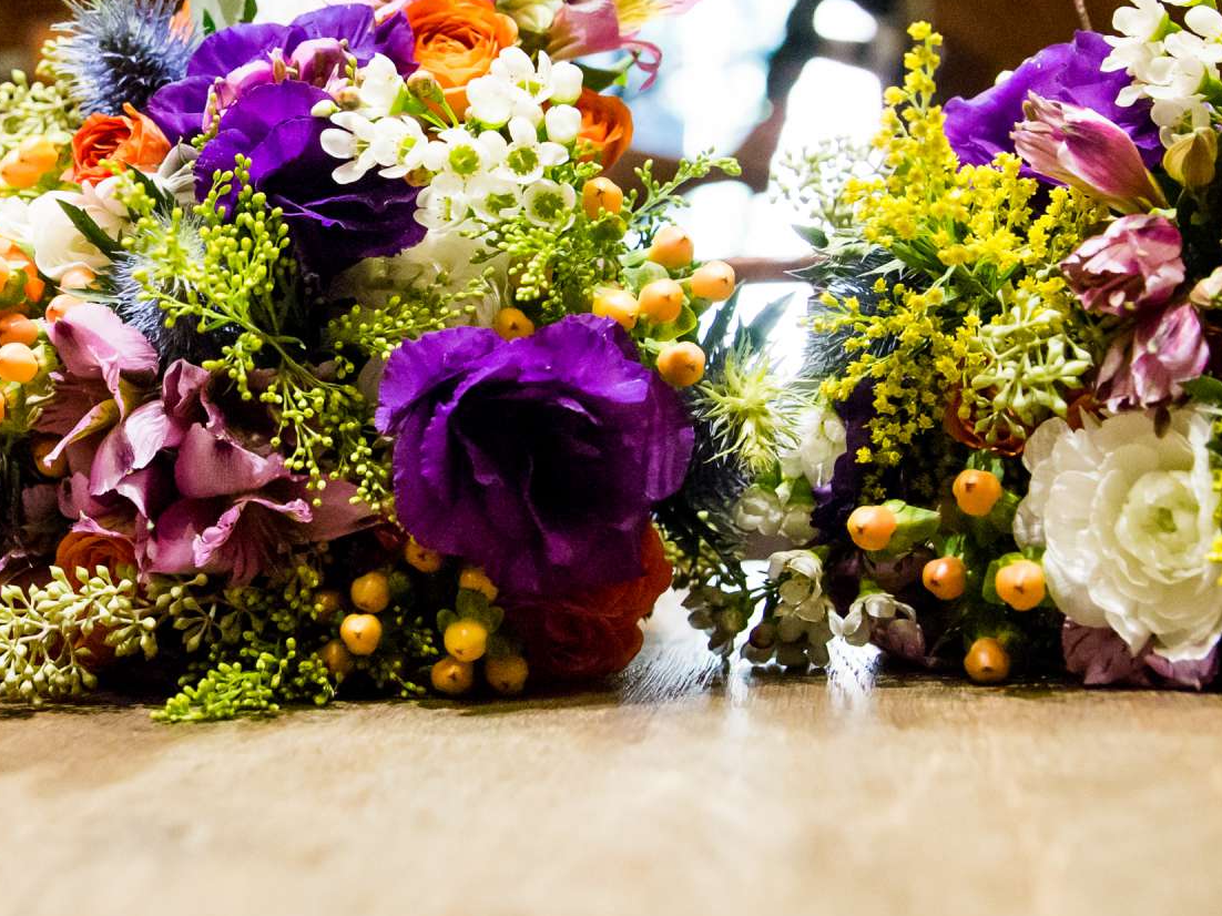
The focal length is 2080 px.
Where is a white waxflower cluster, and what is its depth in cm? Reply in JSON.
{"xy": [471, 146], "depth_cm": 49.4}
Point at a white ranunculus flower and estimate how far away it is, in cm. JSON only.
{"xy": [1131, 529], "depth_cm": 49.0}
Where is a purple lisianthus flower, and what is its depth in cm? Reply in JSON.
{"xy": [532, 449], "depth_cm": 48.5}
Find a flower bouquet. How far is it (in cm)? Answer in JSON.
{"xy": [296, 335], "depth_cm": 52.6}
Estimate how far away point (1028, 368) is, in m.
0.496
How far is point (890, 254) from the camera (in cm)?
52.8
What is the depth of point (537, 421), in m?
0.485
